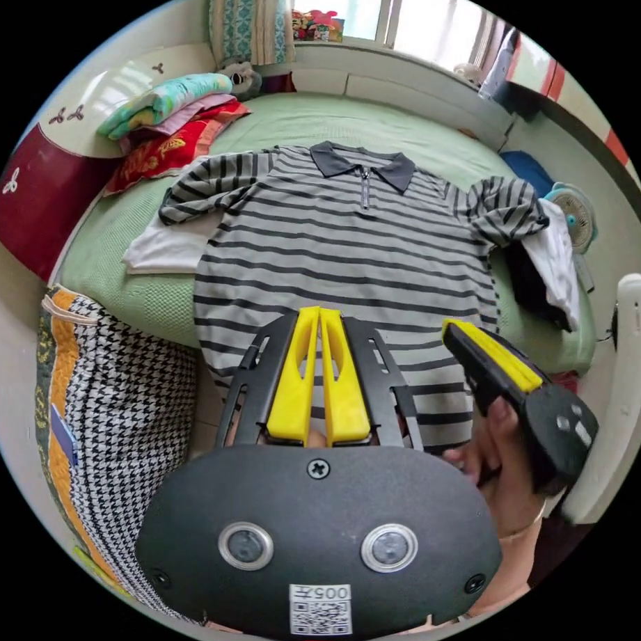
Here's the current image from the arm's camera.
I'd like the distance from the camera to the spot at x=295, y=426. approximately 6.3 centimetres
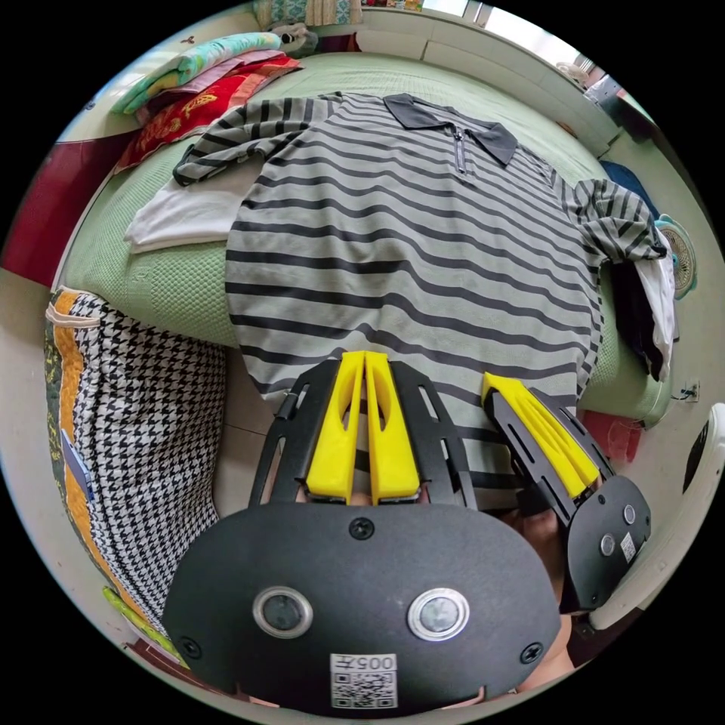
I'd like the distance from the camera to the spot at x=421, y=264. approximately 20.1 centimetres
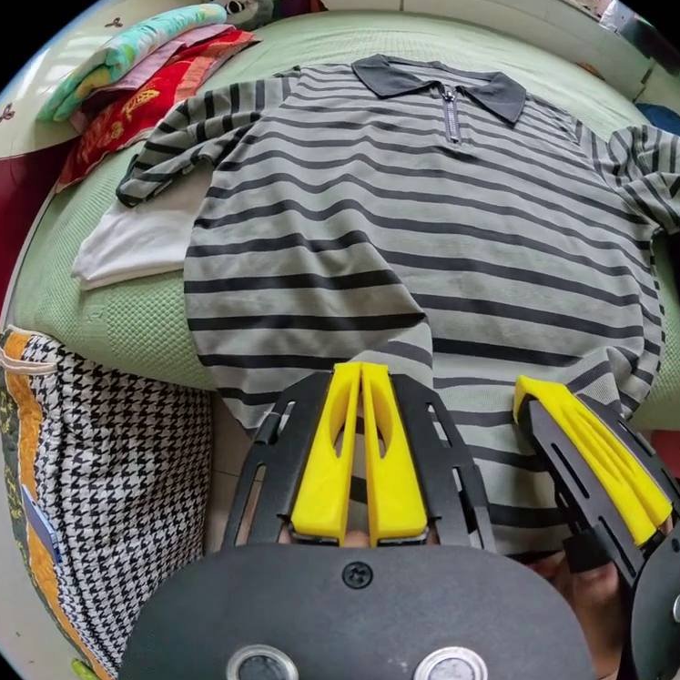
I'd like the distance from the camera to the spot at x=438, y=344. approximately 19.2 centimetres
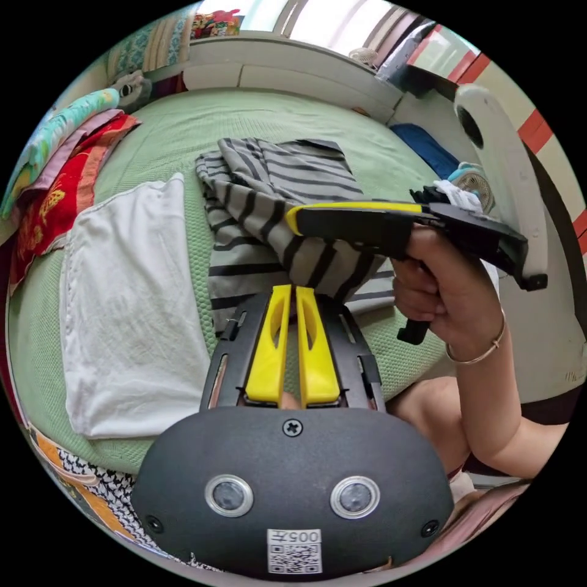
I'd like the distance from the camera to the spot at x=378, y=153. approximately 47.0 centimetres
